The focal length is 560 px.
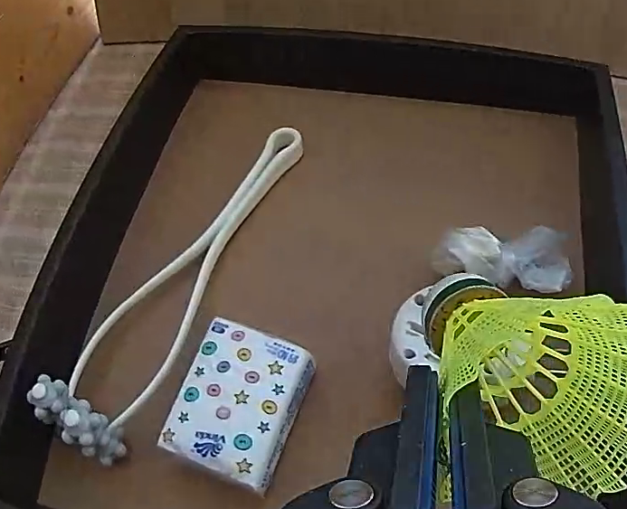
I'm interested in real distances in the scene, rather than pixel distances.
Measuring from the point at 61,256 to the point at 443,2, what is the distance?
1.066ft

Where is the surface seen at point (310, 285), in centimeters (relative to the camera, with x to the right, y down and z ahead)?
(-0.2, 1.7, 31.8)

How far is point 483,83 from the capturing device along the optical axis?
1.217 feet

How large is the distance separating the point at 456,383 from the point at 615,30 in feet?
1.270

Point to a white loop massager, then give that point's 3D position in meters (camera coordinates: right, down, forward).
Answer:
(183, 275), at (-0.079, 0.013, 0.329)

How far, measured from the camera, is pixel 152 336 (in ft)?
1.015

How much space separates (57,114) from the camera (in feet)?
1.420

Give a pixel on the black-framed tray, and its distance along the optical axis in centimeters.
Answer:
(110,175), 32.8 centimeters

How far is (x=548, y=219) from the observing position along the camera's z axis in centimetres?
32.7

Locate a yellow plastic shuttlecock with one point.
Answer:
(563, 383)

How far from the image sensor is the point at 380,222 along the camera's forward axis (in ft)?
1.105

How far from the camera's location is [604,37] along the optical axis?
375mm

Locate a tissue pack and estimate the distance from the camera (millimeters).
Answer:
(237,406), 252 millimeters

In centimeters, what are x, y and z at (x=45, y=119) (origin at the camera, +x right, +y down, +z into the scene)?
(-23.7, -11.0, 43.1)

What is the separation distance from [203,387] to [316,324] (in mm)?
76

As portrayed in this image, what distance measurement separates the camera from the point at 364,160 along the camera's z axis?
0.366 metres

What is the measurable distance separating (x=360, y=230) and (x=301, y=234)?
0.036 meters

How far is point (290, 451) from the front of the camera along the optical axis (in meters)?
0.268

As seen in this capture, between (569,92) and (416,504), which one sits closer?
(416,504)

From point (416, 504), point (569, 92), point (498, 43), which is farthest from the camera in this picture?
point (498, 43)
